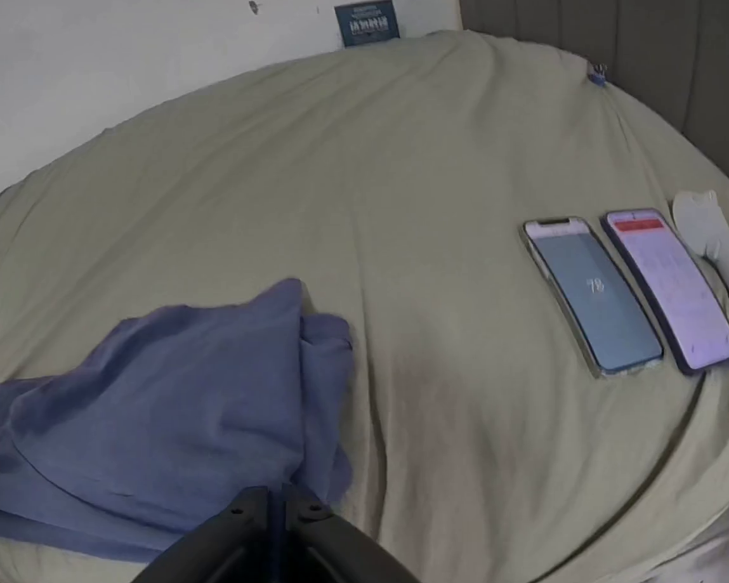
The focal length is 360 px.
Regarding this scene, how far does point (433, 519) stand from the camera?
159 millimetres

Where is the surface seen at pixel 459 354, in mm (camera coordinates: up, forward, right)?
(-38, 223, 61)

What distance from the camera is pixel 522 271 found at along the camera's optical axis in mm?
264

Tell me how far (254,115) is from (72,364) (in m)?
0.47

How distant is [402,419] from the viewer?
0.20 metres

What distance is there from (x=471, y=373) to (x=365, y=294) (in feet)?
0.31

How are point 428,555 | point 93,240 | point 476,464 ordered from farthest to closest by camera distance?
point 93,240 > point 476,464 > point 428,555

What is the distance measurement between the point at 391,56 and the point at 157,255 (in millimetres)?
641

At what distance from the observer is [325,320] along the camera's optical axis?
0.24 metres

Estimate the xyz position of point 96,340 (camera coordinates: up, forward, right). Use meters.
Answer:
(-0.039, 0.255, -0.235)

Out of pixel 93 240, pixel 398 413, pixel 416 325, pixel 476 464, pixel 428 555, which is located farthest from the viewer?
pixel 93 240

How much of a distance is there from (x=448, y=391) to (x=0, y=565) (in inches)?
14.54

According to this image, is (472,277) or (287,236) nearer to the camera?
(472,277)

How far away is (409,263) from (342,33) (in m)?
1.01

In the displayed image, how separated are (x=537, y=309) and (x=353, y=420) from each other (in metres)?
0.15

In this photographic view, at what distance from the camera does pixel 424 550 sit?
0.488 ft

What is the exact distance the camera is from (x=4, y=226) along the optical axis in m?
0.52

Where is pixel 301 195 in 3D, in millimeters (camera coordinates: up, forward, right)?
(98, 353, -60)

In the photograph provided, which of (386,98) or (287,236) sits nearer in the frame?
(287,236)

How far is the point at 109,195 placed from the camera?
45.0cm

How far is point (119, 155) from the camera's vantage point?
57.9 centimetres

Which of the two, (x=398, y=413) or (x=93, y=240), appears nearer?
(x=398, y=413)

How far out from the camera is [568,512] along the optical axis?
0.15m
